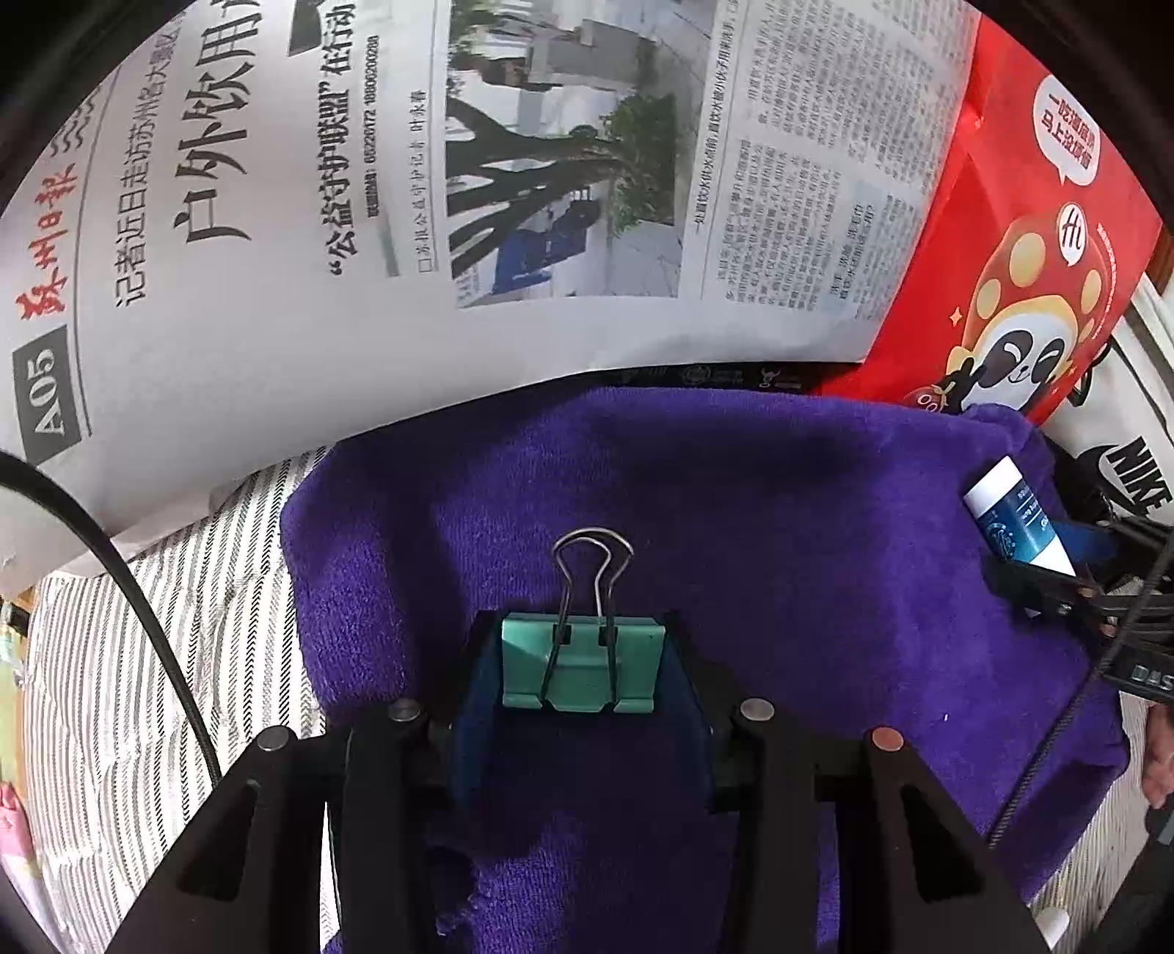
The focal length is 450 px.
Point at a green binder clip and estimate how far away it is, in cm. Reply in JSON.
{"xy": [569, 664], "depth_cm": 10.7}
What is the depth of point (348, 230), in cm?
6.8
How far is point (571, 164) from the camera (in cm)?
8.0
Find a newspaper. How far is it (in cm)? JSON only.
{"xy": [312, 223], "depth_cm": 6.2}
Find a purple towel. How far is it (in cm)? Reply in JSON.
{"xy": [817, 548], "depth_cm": 14.5}
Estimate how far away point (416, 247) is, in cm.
7.9
